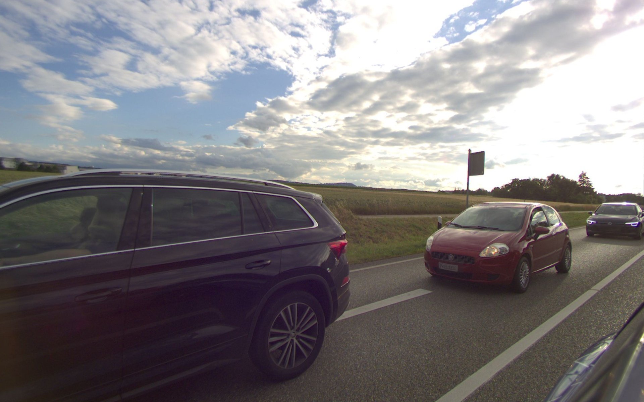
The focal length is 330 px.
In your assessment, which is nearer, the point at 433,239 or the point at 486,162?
the point at 433,239

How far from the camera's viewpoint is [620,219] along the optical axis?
13.5 metres

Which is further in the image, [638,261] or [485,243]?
[638,261]

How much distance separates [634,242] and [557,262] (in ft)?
29.0

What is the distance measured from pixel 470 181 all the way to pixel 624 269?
7969mm

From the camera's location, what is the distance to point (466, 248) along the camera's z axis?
17.9ft

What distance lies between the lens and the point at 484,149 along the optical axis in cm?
1441

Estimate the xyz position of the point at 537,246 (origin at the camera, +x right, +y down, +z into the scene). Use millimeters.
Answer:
(3694, 802, 5587)

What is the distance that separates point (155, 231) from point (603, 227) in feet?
57.5

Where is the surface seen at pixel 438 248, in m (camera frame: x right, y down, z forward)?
(2.12, 0.86, 5.83)

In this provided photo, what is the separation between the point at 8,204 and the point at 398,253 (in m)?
8.52

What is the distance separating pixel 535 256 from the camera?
5.64 m

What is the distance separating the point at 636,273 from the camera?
6.76 meters

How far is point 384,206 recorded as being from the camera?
2176 centimetres

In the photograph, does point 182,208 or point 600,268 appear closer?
point 182,208

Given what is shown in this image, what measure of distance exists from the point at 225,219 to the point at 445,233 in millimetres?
4549

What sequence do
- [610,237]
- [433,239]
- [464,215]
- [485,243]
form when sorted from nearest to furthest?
[485,243]
[433,239]
[464,215]
[610,237]

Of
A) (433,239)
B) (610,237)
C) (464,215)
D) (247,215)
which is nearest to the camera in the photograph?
(247,215)

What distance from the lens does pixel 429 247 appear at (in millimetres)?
6415

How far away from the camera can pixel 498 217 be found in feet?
25.2

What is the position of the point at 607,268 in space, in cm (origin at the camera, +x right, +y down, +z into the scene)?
(636, 152, 731)

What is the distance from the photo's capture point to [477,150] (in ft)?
48.1

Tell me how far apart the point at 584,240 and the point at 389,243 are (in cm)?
771
